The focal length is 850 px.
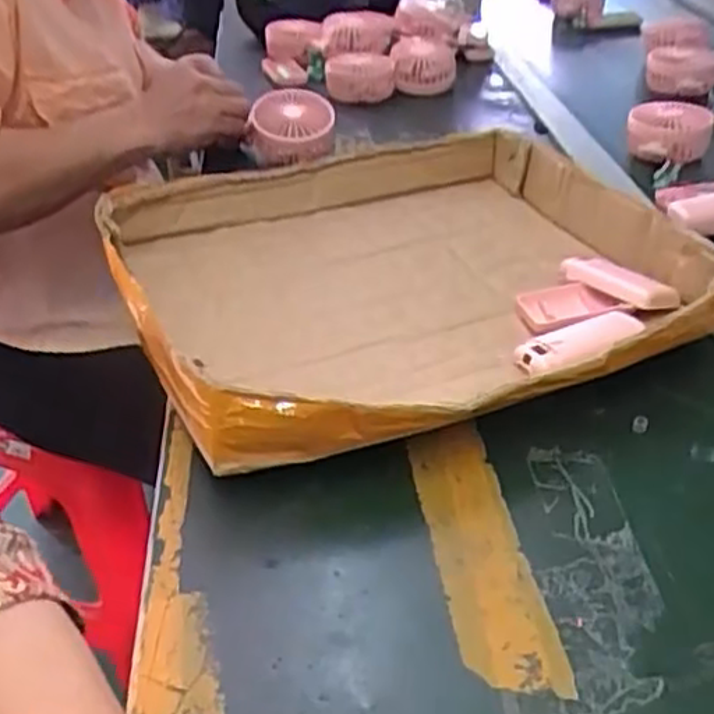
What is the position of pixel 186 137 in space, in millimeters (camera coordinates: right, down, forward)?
(-174, -224, 896)

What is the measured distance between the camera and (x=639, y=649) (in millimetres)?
406

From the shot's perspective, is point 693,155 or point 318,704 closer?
point 318,704

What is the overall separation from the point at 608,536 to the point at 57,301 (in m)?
0.698

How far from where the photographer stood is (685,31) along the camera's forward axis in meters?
1.207

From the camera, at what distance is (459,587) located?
443 mm

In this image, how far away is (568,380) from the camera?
1.747 ft

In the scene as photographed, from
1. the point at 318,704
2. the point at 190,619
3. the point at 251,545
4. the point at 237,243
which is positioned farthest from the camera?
the point at 237,243

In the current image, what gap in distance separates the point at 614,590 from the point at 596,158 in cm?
66.2

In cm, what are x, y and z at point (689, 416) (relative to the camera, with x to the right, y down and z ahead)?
(22.1, 3.9, 55.7)

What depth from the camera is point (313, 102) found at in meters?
0.981

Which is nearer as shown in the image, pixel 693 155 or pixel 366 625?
pixel 366 625

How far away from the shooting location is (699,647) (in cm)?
40.6

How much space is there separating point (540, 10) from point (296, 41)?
75.2 centimetres

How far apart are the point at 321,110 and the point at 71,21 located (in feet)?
0.873

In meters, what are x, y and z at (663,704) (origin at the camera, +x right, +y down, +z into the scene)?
(0.141, 0.160, 0.379)

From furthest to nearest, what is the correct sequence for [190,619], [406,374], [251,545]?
[406,374] > [251,545] > [190,619]

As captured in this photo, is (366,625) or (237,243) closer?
(366,625)

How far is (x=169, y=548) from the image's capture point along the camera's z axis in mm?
480

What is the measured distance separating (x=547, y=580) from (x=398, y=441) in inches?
5.32

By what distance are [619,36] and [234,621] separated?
1382 millimetres

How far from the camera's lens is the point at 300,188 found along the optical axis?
0.840 metres

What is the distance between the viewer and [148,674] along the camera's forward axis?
0.405 metres
